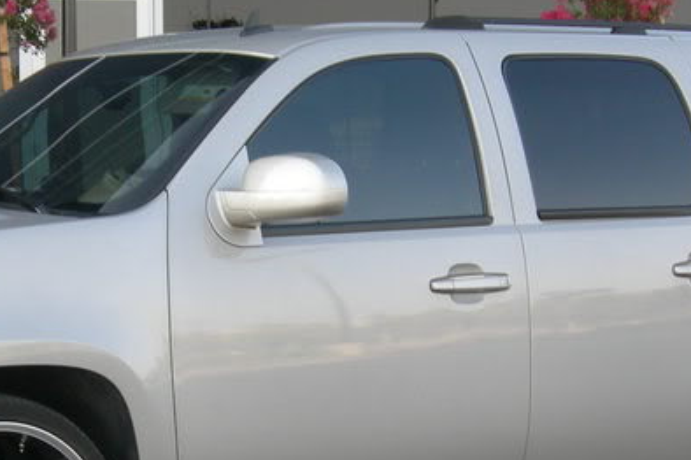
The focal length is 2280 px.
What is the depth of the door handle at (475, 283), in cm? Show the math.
Endpoints: (429, 285), (510, 281)
Physical size ≈ 23.1 cm
Size in the image = √((510 - 429)² + (285 - 281)²) = 81 px
Depth = focal length · physical size / size in the image = 2280 · 23.1 / 81 = 650.2 cm
